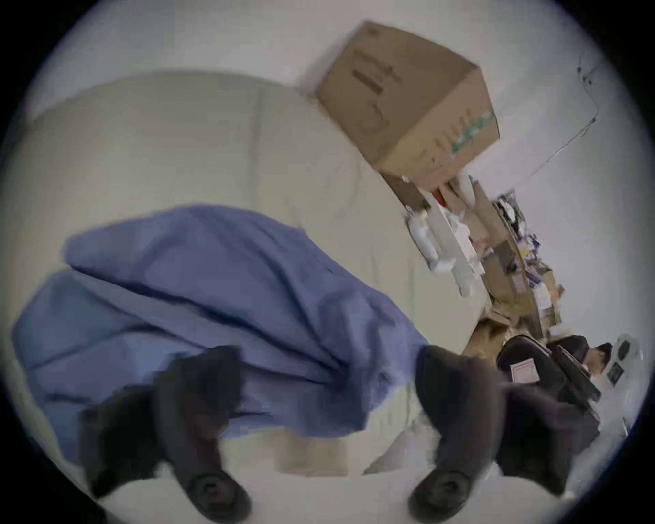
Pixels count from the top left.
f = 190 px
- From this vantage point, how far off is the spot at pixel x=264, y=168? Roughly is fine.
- Depth: 13 inches.
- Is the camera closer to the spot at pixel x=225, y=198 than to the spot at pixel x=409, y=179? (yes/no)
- yes
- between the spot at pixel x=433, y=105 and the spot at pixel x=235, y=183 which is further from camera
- The spot at pixel x=433, y=105.
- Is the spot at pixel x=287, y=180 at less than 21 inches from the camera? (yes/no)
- yes
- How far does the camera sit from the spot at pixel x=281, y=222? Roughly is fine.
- It's roughly 11 inches from the lens.
